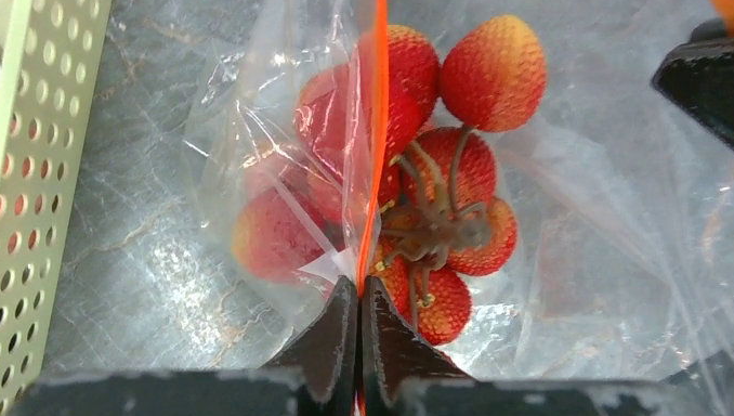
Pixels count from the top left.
> Compute the depth of pixel (202,268) in camera coordinates. Answer in meters. No need to be exact.
about 0.24 meters
> Which of these two is further from the camera: pixel (649,244), pixel (384,294)?
pixel (649,244)
> pixel (461,215) further from lens than pixel (686,192)
no
> What's the camera depth reading for pixel (699,73)? Answer in meters. No need to be exact.
about 0.11 meters
> Now find how far pixel (202,268) is from pixel (461,215). Answer in meters. No need to be exact.
about 0.14 meters
> What distance is pixel (455,30) from the camera at? Answer in meters. No need to be exact.
about 0.26 meters
> Estimate how far pixel (699,73) lies from pixel (649,244) in the physical scene. Answer in meters. No need to be exact.
about 0.21 meters
> Next, the distance between pixel (384,294) and pixel (686,192). Answer in meters. No need to be exact.
about 0.26 meters
